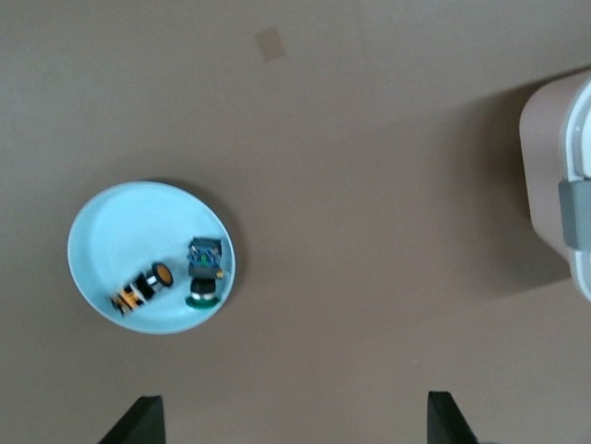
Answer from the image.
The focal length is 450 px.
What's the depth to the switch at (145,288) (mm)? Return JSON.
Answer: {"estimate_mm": 518}
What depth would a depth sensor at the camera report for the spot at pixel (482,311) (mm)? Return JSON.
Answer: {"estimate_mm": 560}
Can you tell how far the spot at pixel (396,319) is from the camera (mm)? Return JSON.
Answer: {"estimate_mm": 562}
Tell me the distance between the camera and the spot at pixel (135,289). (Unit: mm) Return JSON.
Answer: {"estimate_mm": 513}
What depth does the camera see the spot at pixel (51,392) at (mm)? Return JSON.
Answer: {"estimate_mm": 590}
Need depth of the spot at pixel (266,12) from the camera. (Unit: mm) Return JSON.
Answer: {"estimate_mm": 455}
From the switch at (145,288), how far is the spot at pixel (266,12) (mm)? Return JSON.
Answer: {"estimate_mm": 326}
